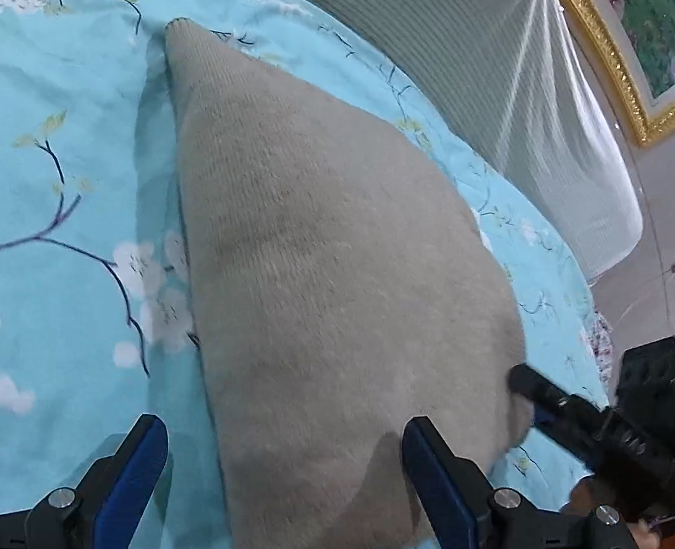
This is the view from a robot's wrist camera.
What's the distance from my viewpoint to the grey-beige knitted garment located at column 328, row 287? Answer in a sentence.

Seen from the camera, the grey-beige knitted garment located at column 328, row 287 lies at a depth of 14.0 centimeters.

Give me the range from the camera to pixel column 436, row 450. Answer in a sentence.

Pixel column 436, row 450 lies at roughly 9.8 centimeters from the camera.

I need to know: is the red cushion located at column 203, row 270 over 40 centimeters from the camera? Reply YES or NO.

I can't answer that: there isn't a red cushion in the photo.

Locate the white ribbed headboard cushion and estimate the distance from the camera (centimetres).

column 447, row 28, 49.8 centimeters

